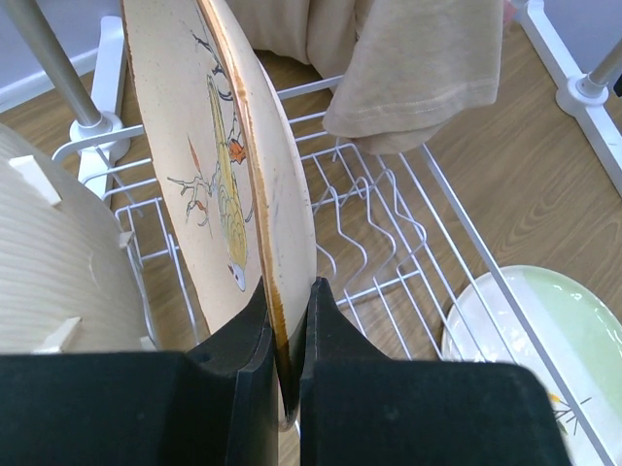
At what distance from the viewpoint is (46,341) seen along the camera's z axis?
0.606 ft

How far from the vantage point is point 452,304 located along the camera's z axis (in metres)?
0.406

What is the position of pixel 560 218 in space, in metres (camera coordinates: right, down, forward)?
(0.303, -0.023, 0.462)

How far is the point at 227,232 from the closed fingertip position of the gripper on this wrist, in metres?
0.062

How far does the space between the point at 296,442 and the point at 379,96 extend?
297 millimetres

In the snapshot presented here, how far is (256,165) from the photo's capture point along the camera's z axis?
0.091 metres

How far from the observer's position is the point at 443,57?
23.6cm

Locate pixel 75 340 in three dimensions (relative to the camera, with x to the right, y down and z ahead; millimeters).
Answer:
(-128, 55, 202)

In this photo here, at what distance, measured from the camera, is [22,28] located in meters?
0.303

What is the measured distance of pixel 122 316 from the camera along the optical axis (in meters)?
0.261

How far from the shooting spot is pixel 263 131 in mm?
94

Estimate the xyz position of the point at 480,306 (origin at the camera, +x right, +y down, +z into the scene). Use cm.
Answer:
(17.6, 7.2, 40.0)

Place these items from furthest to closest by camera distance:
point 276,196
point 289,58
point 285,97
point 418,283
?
point 289,58 > point 418,283 > point 285,97 > point 276,196

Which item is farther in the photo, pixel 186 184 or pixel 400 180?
pixel 400 180

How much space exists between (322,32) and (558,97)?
1.300ft

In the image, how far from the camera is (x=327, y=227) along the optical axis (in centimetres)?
42.7

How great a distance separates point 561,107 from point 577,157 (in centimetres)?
8.4

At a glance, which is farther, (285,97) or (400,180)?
(400,180)

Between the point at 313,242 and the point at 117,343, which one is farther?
the point at 117,343

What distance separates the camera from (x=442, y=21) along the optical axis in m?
0.218

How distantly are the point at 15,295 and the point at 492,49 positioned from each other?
30.1 cm

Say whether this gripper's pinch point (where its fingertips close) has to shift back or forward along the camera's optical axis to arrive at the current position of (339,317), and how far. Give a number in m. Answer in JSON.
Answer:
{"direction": "back", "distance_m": 0.049}

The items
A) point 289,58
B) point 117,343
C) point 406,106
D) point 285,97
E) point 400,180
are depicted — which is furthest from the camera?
point 289,58

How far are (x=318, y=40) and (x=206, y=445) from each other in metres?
0.370

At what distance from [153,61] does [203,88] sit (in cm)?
4.7

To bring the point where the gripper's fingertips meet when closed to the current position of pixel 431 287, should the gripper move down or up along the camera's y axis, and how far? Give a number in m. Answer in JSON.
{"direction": "down", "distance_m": 0.035}

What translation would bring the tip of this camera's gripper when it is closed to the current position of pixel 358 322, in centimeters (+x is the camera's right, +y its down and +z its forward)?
(5.2, 6.8, 23.8)
